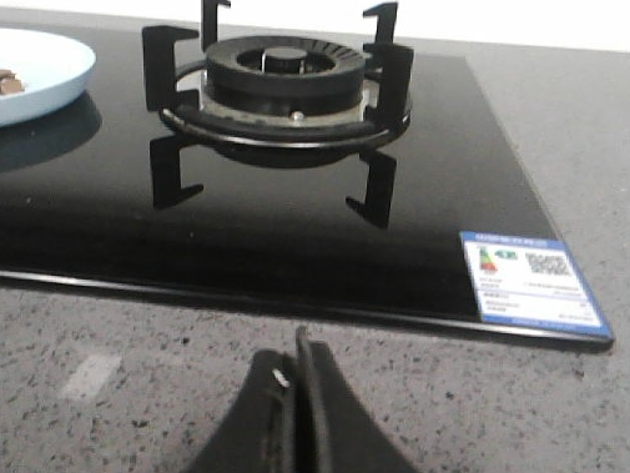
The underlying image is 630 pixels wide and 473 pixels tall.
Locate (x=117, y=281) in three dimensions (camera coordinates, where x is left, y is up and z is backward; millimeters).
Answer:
(77, -18, -238)

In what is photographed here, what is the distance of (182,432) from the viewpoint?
184 mm

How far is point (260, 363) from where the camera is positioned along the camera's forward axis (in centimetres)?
10.5

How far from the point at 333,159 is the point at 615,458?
212 mm

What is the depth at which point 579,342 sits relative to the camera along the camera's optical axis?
22.9 cm

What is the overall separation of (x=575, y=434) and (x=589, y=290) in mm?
76

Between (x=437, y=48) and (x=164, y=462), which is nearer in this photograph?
(x=164, y=462)

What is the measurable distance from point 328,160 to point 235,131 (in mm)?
59

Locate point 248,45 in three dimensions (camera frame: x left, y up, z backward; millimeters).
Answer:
(48, 139, -443)

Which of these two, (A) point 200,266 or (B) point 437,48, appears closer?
(A) point 200,266

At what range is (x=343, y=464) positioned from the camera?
0.076 meters

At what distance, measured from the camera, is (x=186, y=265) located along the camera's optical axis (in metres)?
0.250

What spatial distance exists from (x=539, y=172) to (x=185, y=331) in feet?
0.804

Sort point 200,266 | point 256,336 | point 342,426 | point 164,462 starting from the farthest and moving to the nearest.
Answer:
point 200,266, point 256,336, point 164,462, point 342,426

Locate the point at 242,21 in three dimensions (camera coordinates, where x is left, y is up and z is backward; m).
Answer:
(0.082, 0.242, -0.689)

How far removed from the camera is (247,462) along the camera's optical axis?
0.250 ft

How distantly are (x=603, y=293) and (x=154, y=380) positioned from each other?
0.187 metres

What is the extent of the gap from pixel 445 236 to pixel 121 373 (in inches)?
6.09

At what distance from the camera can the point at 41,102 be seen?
364 millimetres

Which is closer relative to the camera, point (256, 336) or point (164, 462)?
point (164, 462)

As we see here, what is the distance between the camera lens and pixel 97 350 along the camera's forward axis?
0.693 ft

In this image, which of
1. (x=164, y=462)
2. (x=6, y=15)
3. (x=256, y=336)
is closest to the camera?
(x=164, y=462)

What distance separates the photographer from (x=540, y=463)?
0.188m
